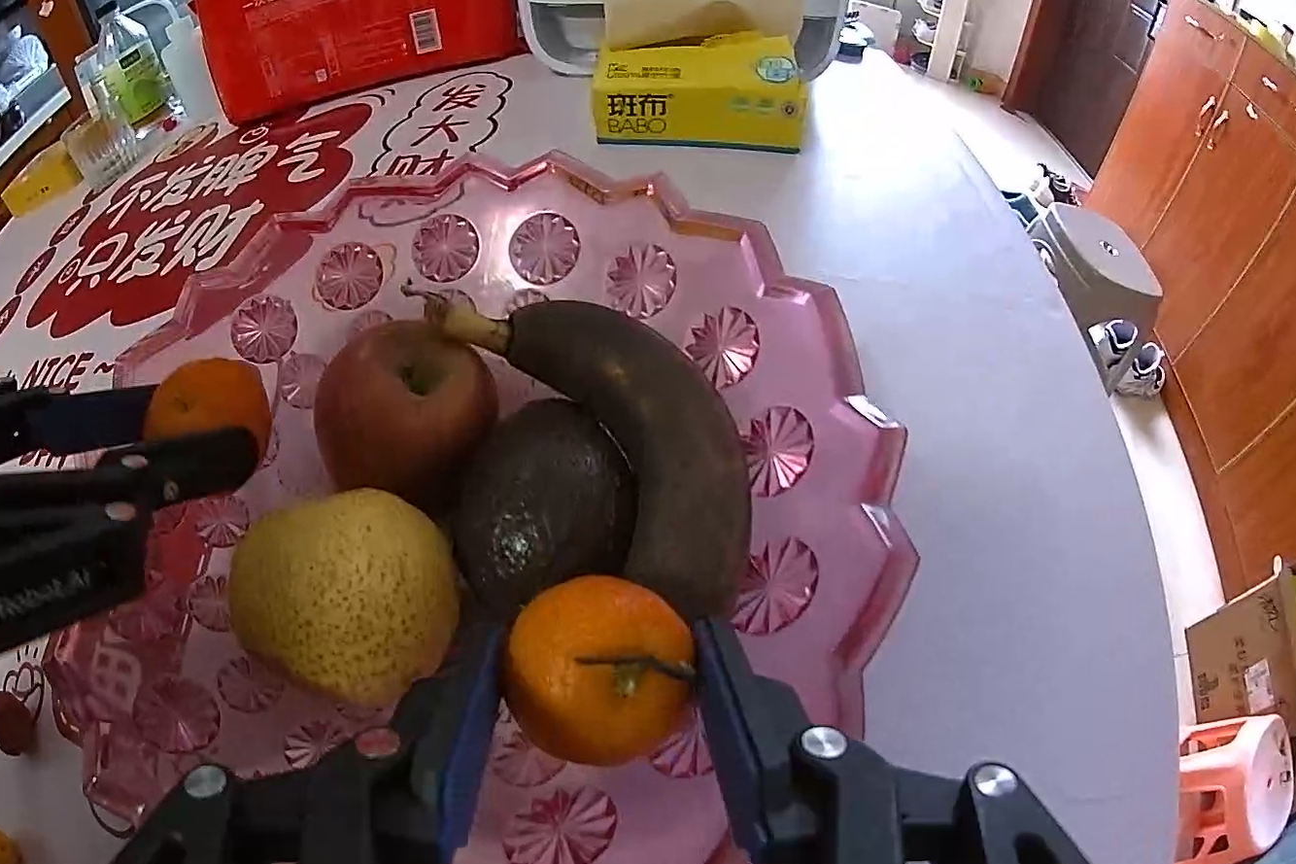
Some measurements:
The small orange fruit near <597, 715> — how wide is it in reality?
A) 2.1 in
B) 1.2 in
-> B) 1.2 in
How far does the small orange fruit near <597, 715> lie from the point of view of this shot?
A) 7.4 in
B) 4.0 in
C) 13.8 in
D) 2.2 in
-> B) 4.0 in
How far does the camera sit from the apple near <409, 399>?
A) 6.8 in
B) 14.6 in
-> A) 6.8 in
